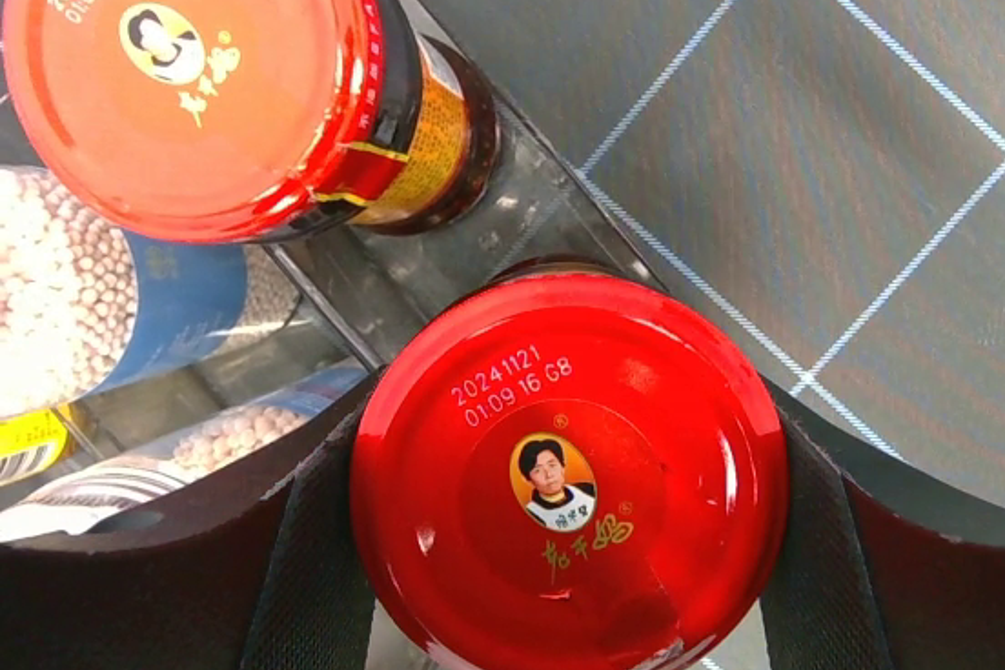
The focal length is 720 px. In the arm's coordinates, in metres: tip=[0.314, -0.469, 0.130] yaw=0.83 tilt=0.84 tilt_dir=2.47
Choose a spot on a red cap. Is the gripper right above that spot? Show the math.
Red cap: pixel (572, 479)
Where the gripper would land: (568, 388)
Error right in the picture ≈ 0.005 m
Error up in the picture ≈ -0.007 m
Picture right, in the arm's axes = (cos(yaw), sin(yaw)) = (cos(0.83), sin(0.83)) = (0.675, 0.738)
Picture up, in the arm's axes = (-sin(yaw), cos(yaw)) = (-0.738, 0.675)
Move = error right × picture right + error up × picture up = 0.005 × (0.675, 0.738) + (-0.007) × (-0.738, 0.675) = (0.009, -0.001) m
New position = tip + move = (0.314, -0.469) + (0.009, -0.001) = (0.323, -0.470) m
Distance to move = √(0.009² + (-0.001)²) = 0.009 m
Lined up (within 0.02 m)? 0.009 < 0.02, so yes
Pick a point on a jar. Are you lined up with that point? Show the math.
Jar: pixel (224, 79)
Where the gripper would land: (568, 388)
Error right in the picture ≈ -0.055 m
Error up in the picture ≈ 0.057 m
Picture right, in the arm's axes = (cos(yaw), sin(yaw)) = (cos(0.83), sin(0.83)) = (0.675, 0.738)
Picture up, in the arm's axes = (-sin(yaw), cos(yaw)) = (-0.738, 0.675)
Move = error right × picture right + error up × picture up = -0.055 × (0.675, 0.738) + 0.057 × (-0.738, 0.675) = (-0.079, -0.002) m
New position = tip + move = (0.314, -0.469) + (-0.079, -0.002) = (0.235, -0.471) m
Distance to move = √((-0.079)² + (-0.002)²) = 0.079 m
Lined up (within 0.02 m)? 0.079 ≥ 0.02, so no
